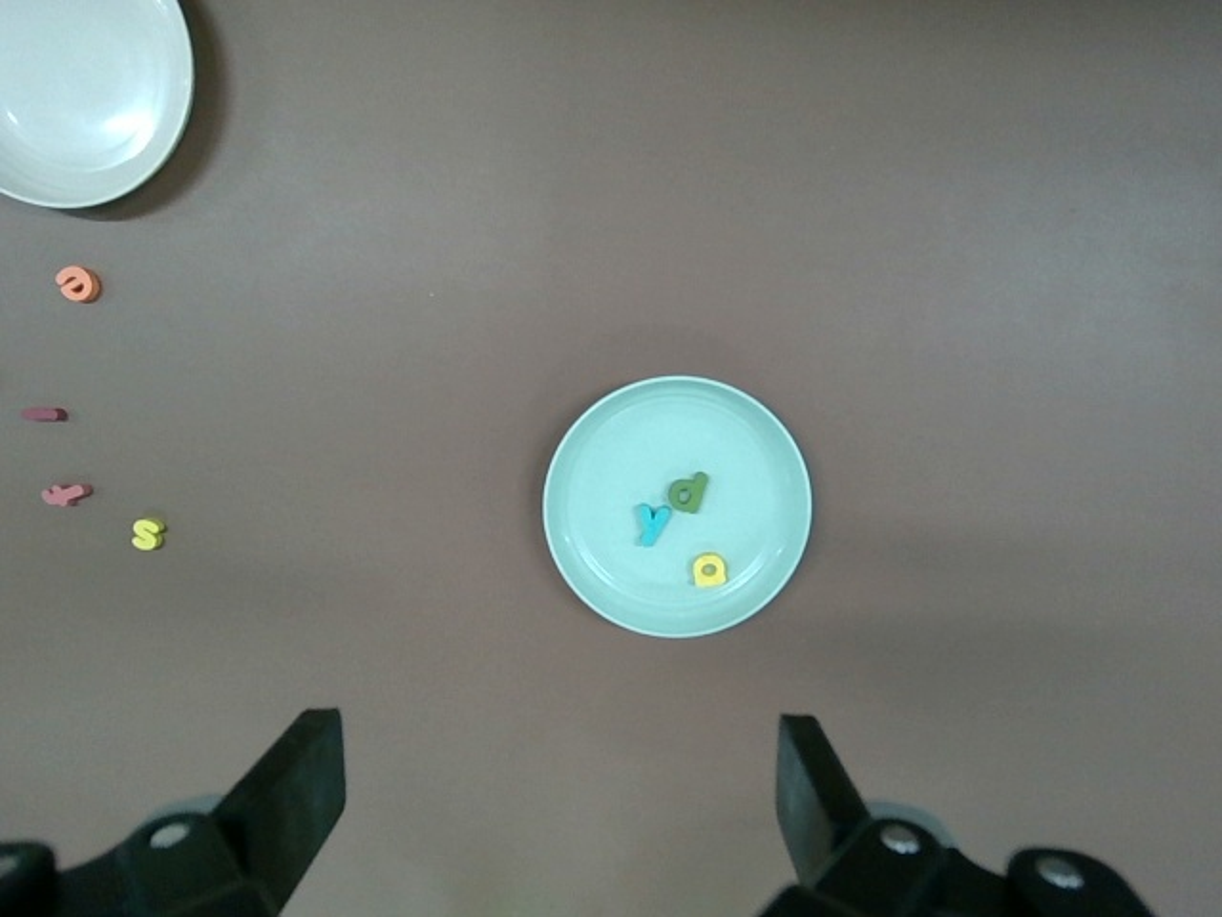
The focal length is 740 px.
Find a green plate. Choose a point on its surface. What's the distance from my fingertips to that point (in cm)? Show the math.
Where the fingertips would meet: at (567, 730), depth: about 16.4 cm
Green plate: at (602, 572), depth: about 57.4 cm
Ahead = object depth - fingertip depth = 57.4 - 16.4 = 41.0 cm
Right of the fingertips: about 0.0 cm
Down from the fingertips: about 2.6 cm
Distance = sqrt(ahead^2 + right^2 + down^2) = sqrt(41.0^2 + 0.0^2 + 2.6^2) = 41.1 cm
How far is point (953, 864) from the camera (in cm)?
10.2
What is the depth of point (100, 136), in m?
0.531
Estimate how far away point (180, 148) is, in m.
0.538
